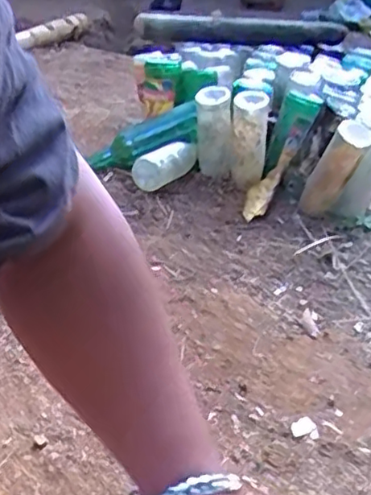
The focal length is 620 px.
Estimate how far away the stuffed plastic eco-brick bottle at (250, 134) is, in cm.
112.5
